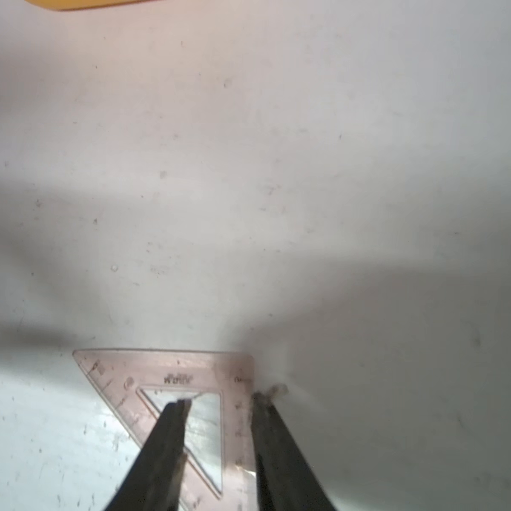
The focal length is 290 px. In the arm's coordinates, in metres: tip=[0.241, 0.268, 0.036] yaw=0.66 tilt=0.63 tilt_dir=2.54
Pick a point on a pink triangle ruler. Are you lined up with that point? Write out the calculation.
Pink triangle ruler: at (173, 369)
Where the gripper would land, going straight down: (229, 390)
Offset right in the image ≈ -0.025 m
Offset up in the image ≈ 0.007 m
Image right, in the arm's axes = (cos(yaw), sin(yaw)) = (cos(0.66), sin(0.66)) = (0.790, 0.613)
Image up, in the arm's axes = (-sin(yaw), cos(yaw)) = (-0.613, 0.790)
Move = offset right × image right + offset up × image up = -0.025 × (0.790, 0.613) + 0.007 × (-0.613, 0.790) = (-0.024, -0.010) m
New position = tip + move = (0.241, 0.268) + (-0.024, -0.010) = (0.217, 0.258) m
Distance to move = √((-0.024)² + (-0.010)²) = 0.026 m
Lined up (within 0.02 m)? 0.026 ≥ 0.02, so no
